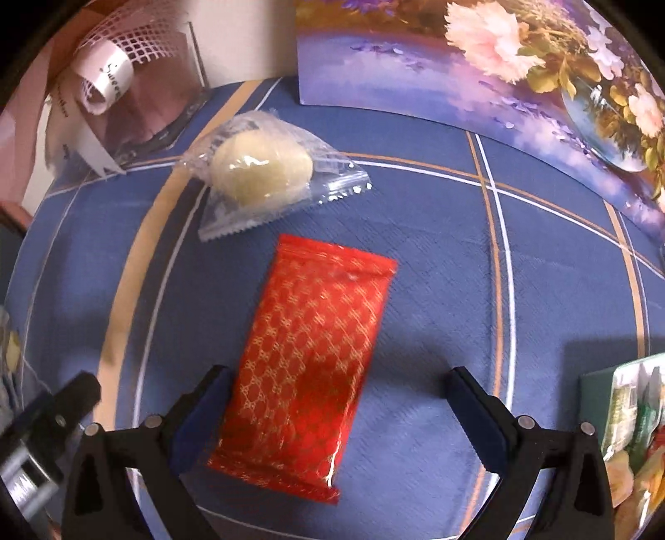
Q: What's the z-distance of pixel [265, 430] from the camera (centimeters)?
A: 9.7 cm
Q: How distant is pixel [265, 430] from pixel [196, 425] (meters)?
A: 0.035 m
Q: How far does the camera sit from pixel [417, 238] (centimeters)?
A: 13.4 cm
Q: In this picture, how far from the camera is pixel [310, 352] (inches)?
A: 4.2 in
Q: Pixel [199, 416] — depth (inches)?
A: 2.9 in
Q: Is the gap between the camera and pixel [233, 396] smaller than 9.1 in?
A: Yep
